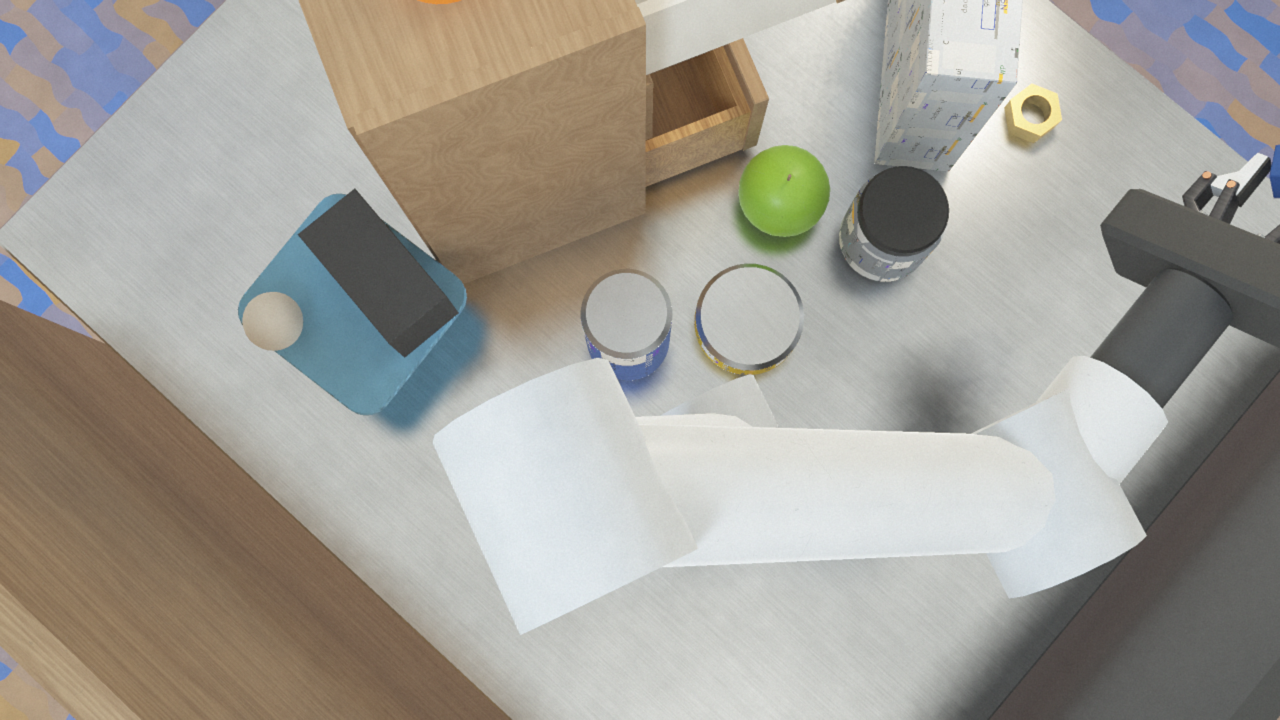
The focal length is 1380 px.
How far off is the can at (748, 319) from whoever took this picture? roughly 107.5 cm
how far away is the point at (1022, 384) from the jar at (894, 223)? roughly 18.5 cm
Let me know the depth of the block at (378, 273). roughly 96.6 cm
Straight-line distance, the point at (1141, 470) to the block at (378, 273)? roughly 61.0 cm
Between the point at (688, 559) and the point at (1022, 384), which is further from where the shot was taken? the point at (1022, 384)
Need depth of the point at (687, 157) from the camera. roughly 108.2 cm
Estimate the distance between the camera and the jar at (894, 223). roughly 102.4 cm
